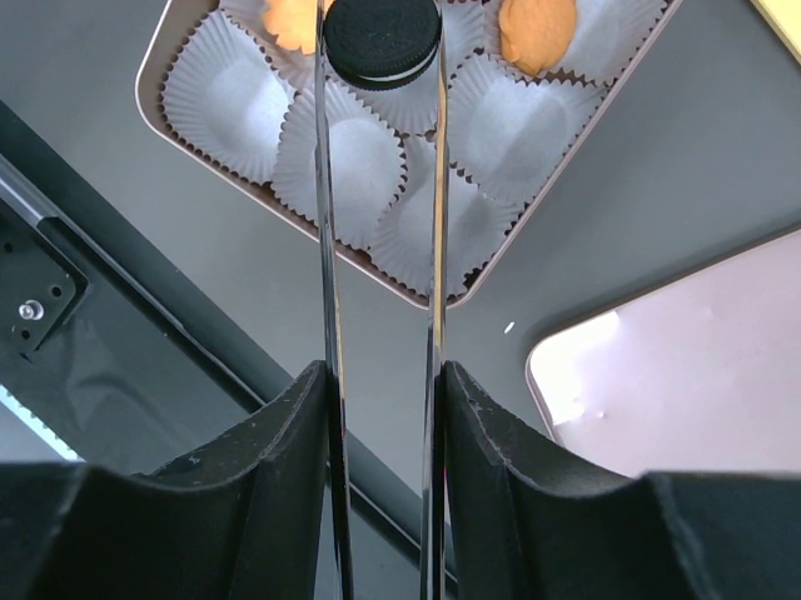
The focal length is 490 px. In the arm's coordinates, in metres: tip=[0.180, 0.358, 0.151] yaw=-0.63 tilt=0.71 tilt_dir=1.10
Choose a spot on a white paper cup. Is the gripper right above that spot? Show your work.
White paper cup: at (368, 171)
Spot straight below the gripper: (415, 314)
Error right in the image ~ -0.027 m
Error up in the image ~ 0.068 m
Image right, in the arm's axes = (cos(yaw), sin(yaw)) = (cos(-0.63), sin(-0.63)) = (0.808, -0.589)
Image up, in the arm's axes = (-sin(yaw), cos(yaw)) = (0.589, 0.808)
Move = error right * image right + error up * image up = -0.027 * (0.808, -0.589) + 0.068 * (0.589, 0.808) = (0.018, 0.071) m
New position = tip + move = (0.180, 0.358) + (0.018, 0.071) = (0.198, 0.429) m
Distance to move = sqrt(0.018**2 + 0.071**2) = 0.073 m
Lined up (within 0.02 m)? 0.073 >= 0.02, so no
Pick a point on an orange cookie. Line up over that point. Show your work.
Orange cookie: at (538, 28)
Spot straight below the gripper: (415, 314)
Error right in the image ~ 0.054 m
Error up in the image ~ 0.133 m
Image right, in the arm's axes = (cos(yaw), sin(yaw)) = (cos(-0.63), sin(-0.63)) = (0.808, -0.589)
Image up, in the arm's axes = (-sin(yaw), cos(yaw)) = (0.589, 0.808)
Move = error right * image right + error up * image up = 0.054 * (0.808, -0.589) + 0.133 * (0.589, 0.808) = (0.122, 0.076) m
New position = tip + move = (0.180, 0.358) + (0.122, 0.076) = (0.302, 0.434) m
Distance to move = sqrt(0.122**2 + 0.076**2) = 0.144 m
Lined up to begin with (within 0.02 m)? 0.144 >= 0.02, so no
